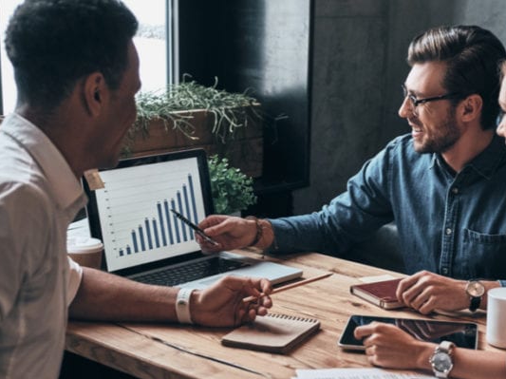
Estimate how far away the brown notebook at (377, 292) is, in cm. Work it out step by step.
Edges: (350, 286), (402, 279)
Physical size across the line of sight ≈ 11.9 cm
Size in the image = √((402 − 350)² + (286 − 279)²) = 52 px
Focal length ≈ 880 px
Distance = focal length × physical size / size in the image = 880 × 11.9 / 52 = 201.4 cm
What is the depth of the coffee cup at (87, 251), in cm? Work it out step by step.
Edges: (66, 248), (103, 248)
Physical size across the line of sight ≈ 8.4 cm
Size in the image = 103 − 66 = 37 px
Distance = focal length × physical size / size in the image = 880 × 8.4 / 37 = 199.8 cm
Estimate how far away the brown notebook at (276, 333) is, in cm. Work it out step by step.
Edges: (221, 342), (320, 324)
Physical size across the line of sight ≈ 20.2 cm
Size in the image = √((320 − 221)² + (342 − 324)²) = 101 px
Distance = focal length × physical size / size in the image = 880 × 20.2 / 101 = 176.0 cm
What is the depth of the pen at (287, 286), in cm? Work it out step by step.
Edges: (243, 301), (331, 273)
Physical size across the line of sight ≈ 22.2 cm
Size in the image = √((331 − 243)² + (301 − 273)²) = 92 px
Distance = focal length × physical size / size in the image = 880 × 22.2 / 92 = 212.3 cm
